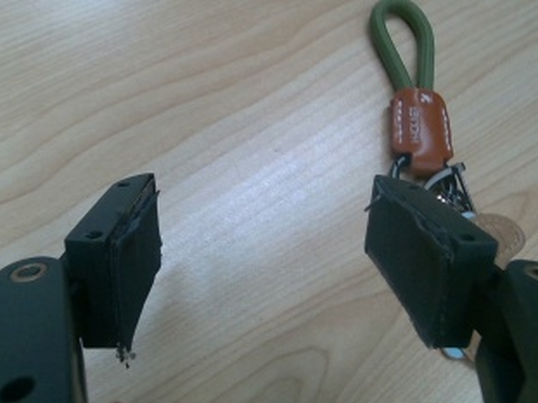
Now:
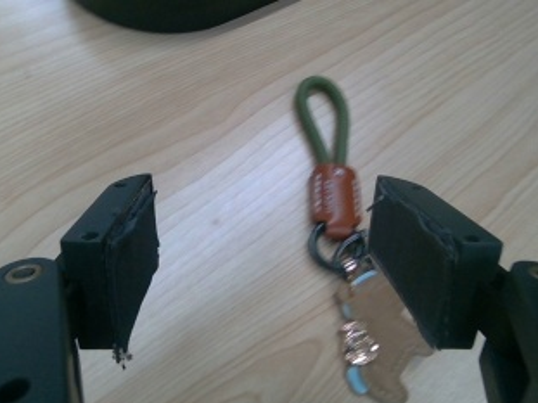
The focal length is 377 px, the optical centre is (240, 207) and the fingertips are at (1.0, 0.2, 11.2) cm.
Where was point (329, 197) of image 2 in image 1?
[414, 126]
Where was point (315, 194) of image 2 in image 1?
[397, 123]
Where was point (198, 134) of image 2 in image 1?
[256, 53]
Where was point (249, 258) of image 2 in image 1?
[317, 191]
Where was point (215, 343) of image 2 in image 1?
[276, 285]
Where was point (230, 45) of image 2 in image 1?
out of view
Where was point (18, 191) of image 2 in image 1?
[48, 103]
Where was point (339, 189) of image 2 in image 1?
[426, 118]
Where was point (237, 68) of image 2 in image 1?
out of view
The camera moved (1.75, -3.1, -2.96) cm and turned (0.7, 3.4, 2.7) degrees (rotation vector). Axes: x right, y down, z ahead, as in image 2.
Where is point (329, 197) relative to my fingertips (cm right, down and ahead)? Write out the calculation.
Same point in image 1: (414, 126)
Lens distortion: small
Corrected for the turn = (414, 126) rotated by (-0.7, -3.4, -2.7) degrees = (383, 125)
Shift in y = 125 - 197 = -72 px
Pixels from centre = 125 - 207 = -82 px
Depth = (focal length * move down - pixels from centre * move ahead) / shift = (377 * (-3.1) - (-82) * (-2.96)) / (-72) = (-1168.7 - 242.72) / (-72) = -1411.42 / (-72) = 19.6 cm
Right of the camera = (x - centre x) * depth / focal length = (329 - 240) * 19.6 / 377 = 4.6 cm
Down from the camera = (y - centre y) * depth / focal length = (197 - 207) * 19.6 / 377 = -0.5 cm
Offset = (right, down, depth) - fingertips = (4.6, -0.5, 19.6) - (1.0, 0.2, 11.2) = (3.6, -0.7, 8.4) cm
If I closed now, would that point be between the fingertips? no
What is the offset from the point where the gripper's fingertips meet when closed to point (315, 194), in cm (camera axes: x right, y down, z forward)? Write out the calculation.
Same point in image 1: (397, 123)
Lens distortion: small
Corrected for the turn = (397, 123) rotated by (-0.7, -3.4, -2.7) degrees = (367, 123)
Shift in y = 123 - 194 = -71 px
Pixels from centre = 123 - 207 = -84 px
Depth = (focal length * move down - pixels from centre * move ahead) / shift = (377 * (-3.1) - (-84) * (-2.96)) / (-71) = (-1168.7 - 248.64) / (-71) = -1417.34 / (-71) = 20.0 cm
Right of the camera = (x - centre x) * depth / focal length = (315 - 240) * 20.0 / 377 = 4.0 cm
Down from the camera = (y - centre y) * depth / focal length = (194 - 207) * 20.0 / 377 = -0.7 cm
Offset = (right, down, depth) - fingertips = (4.0, -0.7, 20.0) - (1.0, 0.2, 11.2) = (3.0, -0.9, 8.8) cm
If I closed now, would that point be between the fingertips? no
